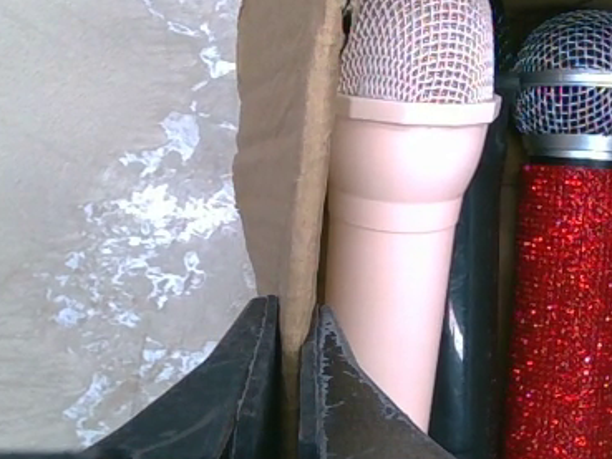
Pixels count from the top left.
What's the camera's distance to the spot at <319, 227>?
12.4 cm
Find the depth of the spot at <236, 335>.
11.9 cm
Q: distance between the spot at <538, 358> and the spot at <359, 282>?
9.1 cm
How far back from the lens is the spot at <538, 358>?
23.9 cm
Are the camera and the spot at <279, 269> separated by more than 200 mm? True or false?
false
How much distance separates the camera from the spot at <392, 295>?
18.2 cm
